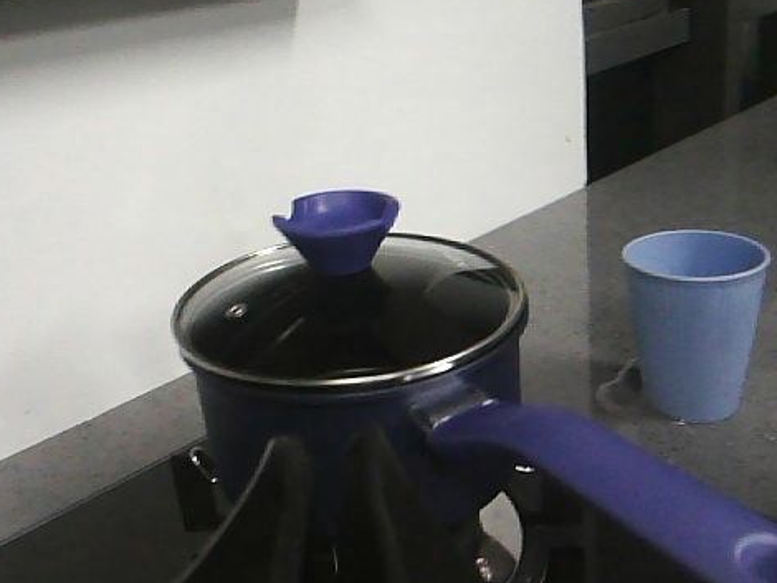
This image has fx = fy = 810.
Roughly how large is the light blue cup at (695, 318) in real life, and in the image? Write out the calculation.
Real span: about 12.6 cm
Opposite edges: (695, 230), (695, 421)
Span in pixels = 421 - 230 = 191 px
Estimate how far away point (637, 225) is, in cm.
84.5
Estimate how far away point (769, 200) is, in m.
0.869
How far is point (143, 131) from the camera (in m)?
0.604
